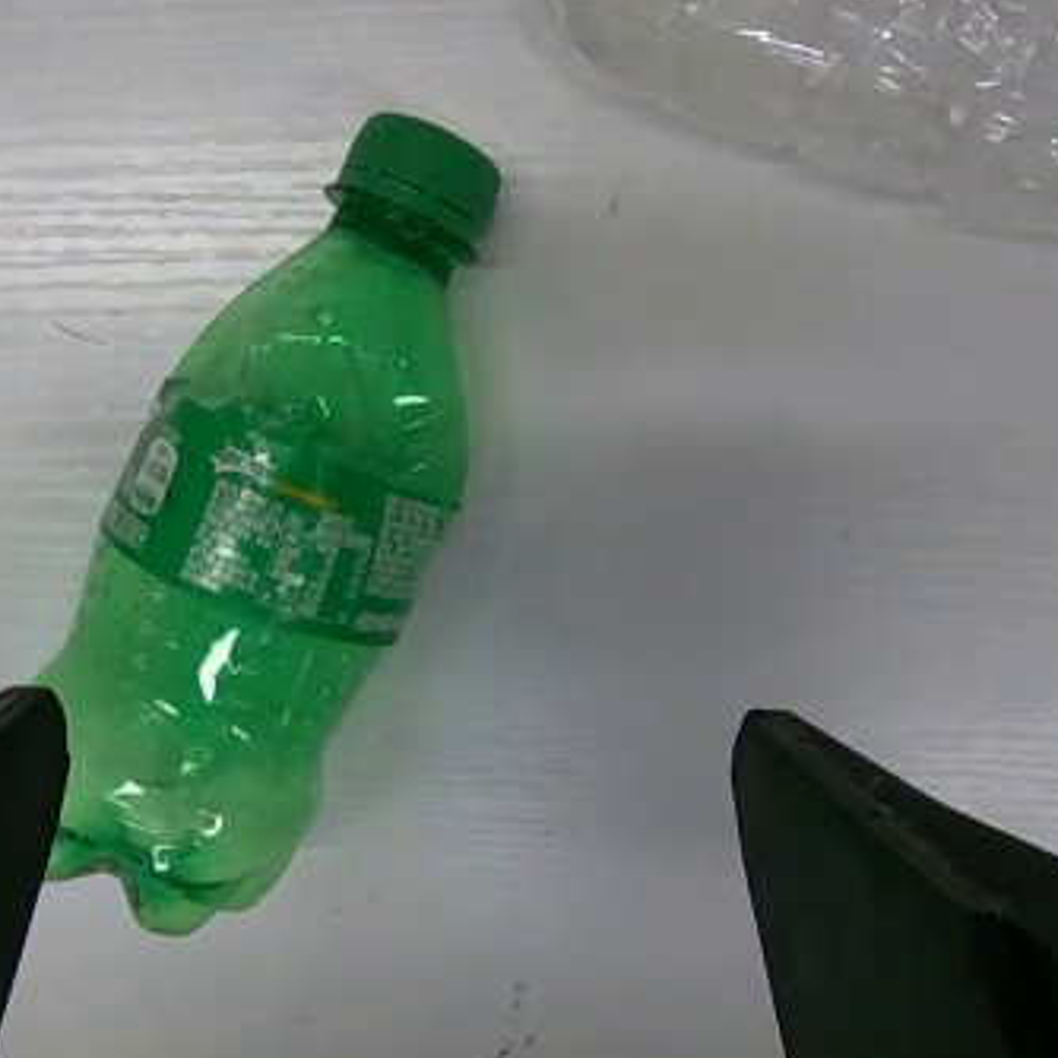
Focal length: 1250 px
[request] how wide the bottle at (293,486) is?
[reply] Just about 5.8 cm.
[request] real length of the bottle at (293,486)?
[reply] That's around 15.1 cm.
